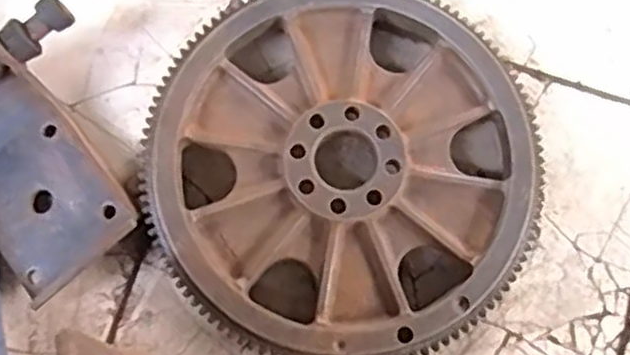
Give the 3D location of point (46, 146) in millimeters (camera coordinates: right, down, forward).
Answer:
(-225, -26, 631)

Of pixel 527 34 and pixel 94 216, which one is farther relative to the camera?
pixel 527 34

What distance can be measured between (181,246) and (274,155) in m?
0.11

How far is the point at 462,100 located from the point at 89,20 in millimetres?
337

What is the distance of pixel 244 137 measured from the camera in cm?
62.3

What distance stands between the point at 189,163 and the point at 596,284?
0.37 meters

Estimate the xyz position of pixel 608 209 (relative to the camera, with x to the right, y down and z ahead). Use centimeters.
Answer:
(25.3, 2.8, 64.8)

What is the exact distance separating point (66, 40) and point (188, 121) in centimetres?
15.0

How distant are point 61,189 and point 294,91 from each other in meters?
0.21

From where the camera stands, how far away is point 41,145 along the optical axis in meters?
0.63

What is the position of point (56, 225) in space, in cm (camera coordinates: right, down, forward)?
(-21.1, 3.9, 61.8)

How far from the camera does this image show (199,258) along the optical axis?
0.58m

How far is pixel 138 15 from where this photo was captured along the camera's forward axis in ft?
2.23

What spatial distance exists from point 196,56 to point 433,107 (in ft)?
0.66

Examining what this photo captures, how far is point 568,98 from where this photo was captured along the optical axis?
66.5 cm

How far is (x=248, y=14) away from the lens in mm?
628

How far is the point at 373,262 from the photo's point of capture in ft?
1.97

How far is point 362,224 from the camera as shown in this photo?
60.2 centimetres

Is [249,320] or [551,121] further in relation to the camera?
[551,121]

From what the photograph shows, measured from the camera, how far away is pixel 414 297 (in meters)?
0.64

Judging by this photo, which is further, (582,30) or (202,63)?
(582,30)
